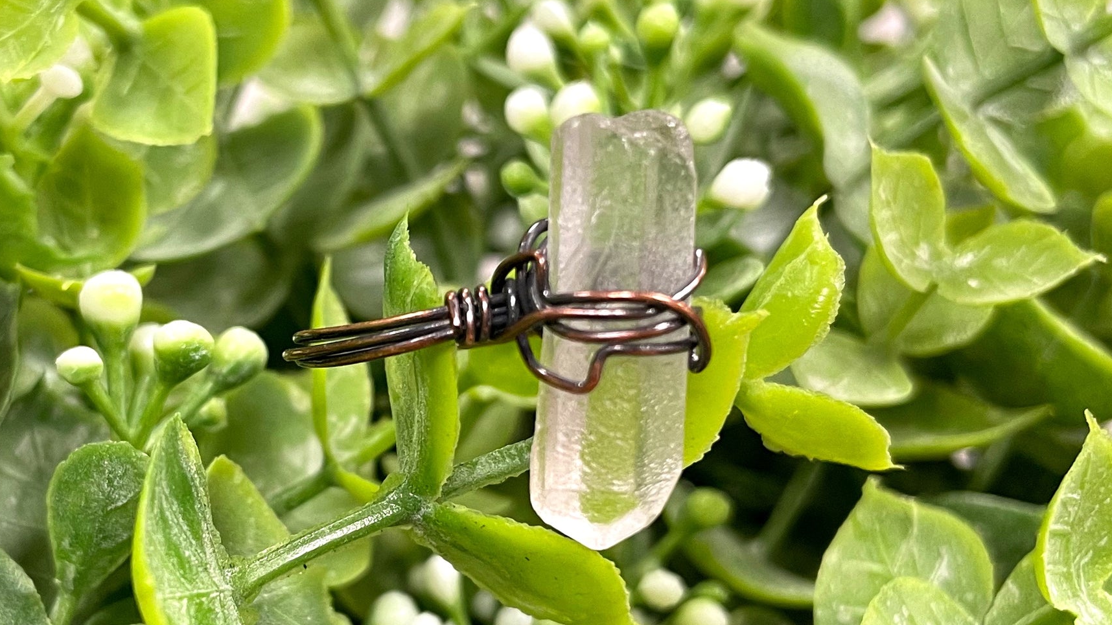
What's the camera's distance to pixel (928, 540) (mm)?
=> Pixel (928, 540) sits about 164 millimetres away.
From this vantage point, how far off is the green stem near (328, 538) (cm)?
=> Around 13.8 centimetres.
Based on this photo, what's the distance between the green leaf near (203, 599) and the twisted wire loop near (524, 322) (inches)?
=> I'd say 1.0 inches.
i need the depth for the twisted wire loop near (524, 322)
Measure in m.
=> Maybe 0.137 metres.
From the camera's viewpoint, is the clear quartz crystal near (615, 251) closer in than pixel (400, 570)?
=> Yes.
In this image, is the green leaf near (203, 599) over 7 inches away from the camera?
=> No.
